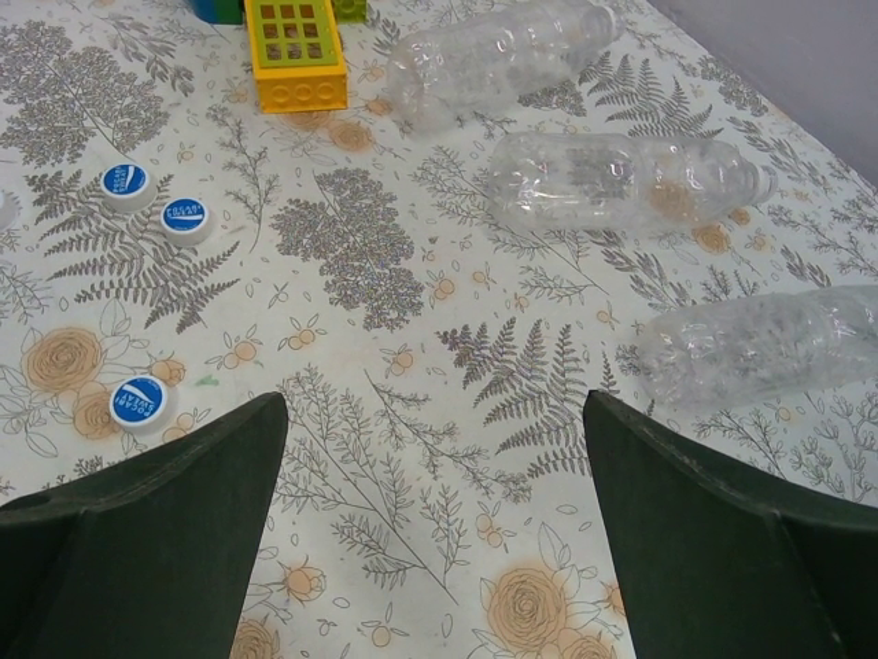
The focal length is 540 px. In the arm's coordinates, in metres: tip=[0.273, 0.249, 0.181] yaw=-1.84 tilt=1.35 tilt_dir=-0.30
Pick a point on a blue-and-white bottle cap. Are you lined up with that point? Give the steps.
Blue-and-white bottle cap: pixel (187, 223)
Spot straight below the gripper: (394, 508)
Error right in the image ~ -0.137 m
Error up in the image ~ 0.163 m
Image right, in the arm's axes = (cos(yaw), sin(yaw)) = (cos(-1.84), sin(-1.84)) = (-0.266, -0.964)
Image up, in the arm's axes = (-sin(yaw), cos(yaw)) = (0.964, -0.266)
Move = error right * image right + error up * image up = -0.137 * (-0.266, -0.964) + 0.163 * (0.964, -0.266) = (0.194, 0.089) m
Goal = tip + move = (0.273, 0.249) + (0.194, 0.089) = (0.467, 0.338) m
Distance to move = sqrt(0.194**2 + 0.089**2) = 0.213 m
Lined up (within 0.02 m)? 0.213 >= 0.02, so no
